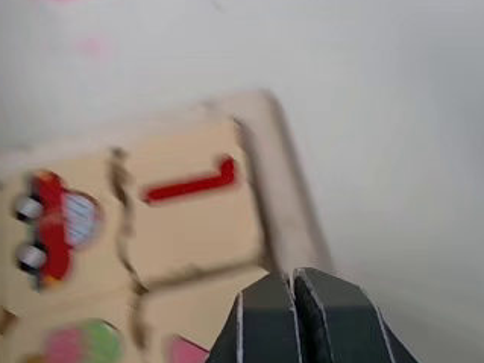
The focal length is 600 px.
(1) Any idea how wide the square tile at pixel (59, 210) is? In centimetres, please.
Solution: around 2.5 centimetres
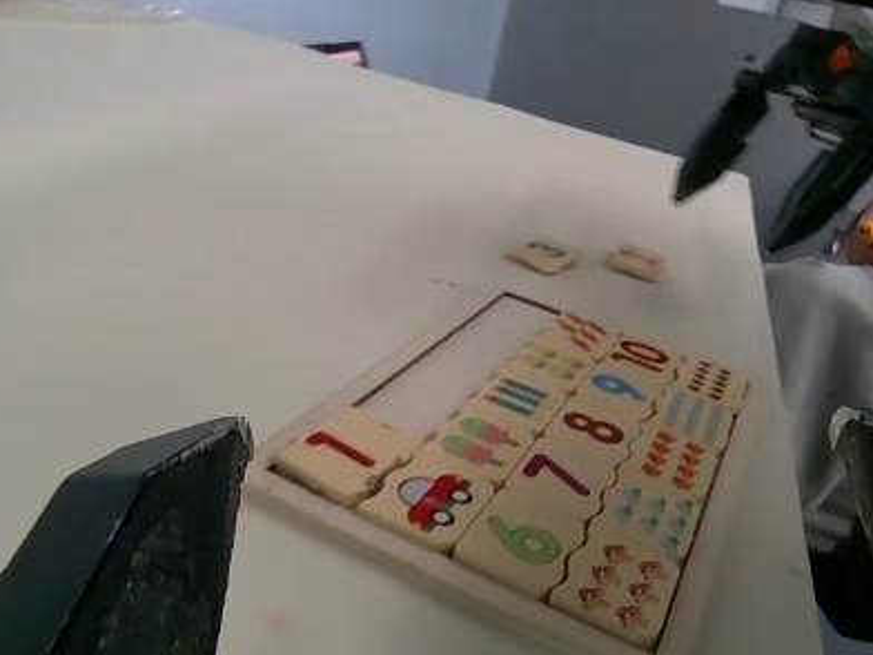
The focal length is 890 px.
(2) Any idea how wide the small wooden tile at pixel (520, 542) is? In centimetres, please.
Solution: around 2.7 centimetres
